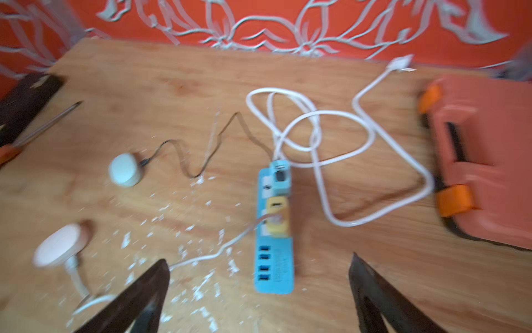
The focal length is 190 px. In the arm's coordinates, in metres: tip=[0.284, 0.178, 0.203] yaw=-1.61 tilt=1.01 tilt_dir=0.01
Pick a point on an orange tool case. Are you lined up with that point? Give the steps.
Orange tool case: at (475, 112)
Spot straight below the gripper: (270, 277)
Offset right in the picture ≈ 0.331 m
Offset up in the picture ≈ 0.213 m
Picture right, in the arm's axes = (cos(yaw), sin(yaw)) = (cos(-1.61), sin(-1.61)) = (-0.039, -0.999)
Picture up, in the arm's axes = (-sin(yaw), cos(yaw)) = (0.999, -0.039)
Move = offset right × picture right + offset up × picture up = 0.331 × (-0.039, -0.999) + 0.213 × (0.999, -0.039) = (0.200, -0.339) m
Target = tip + move = (0.284, 0.178) + (0.200, -0.339) = (0.484, -0.161) m
Length of the move = √(0.200² + (-0.339)²) = 0.394 m
Lined up (within 0.02 m)? 0.394 ≥ 0.02, so no
